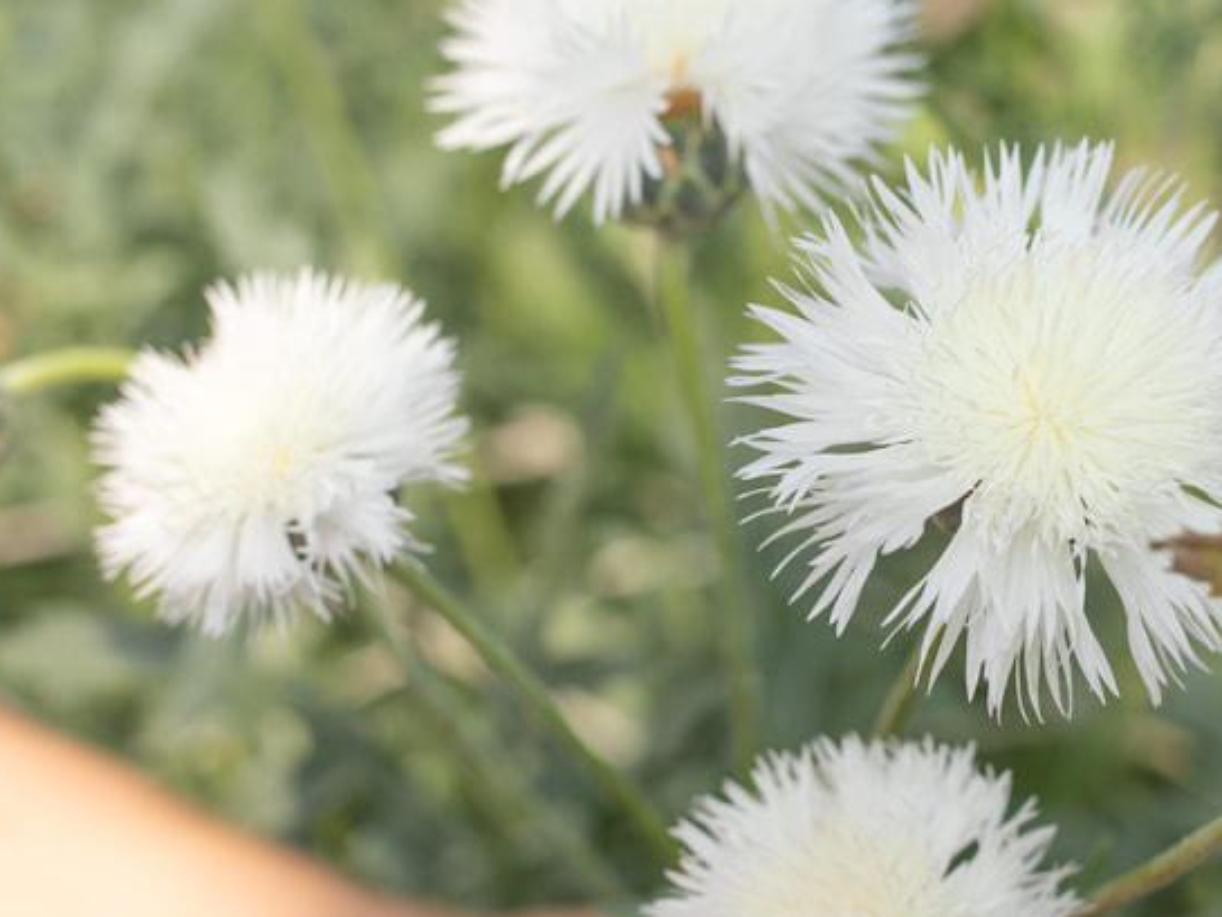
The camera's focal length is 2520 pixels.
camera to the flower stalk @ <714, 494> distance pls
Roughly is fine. 0.28 metres.
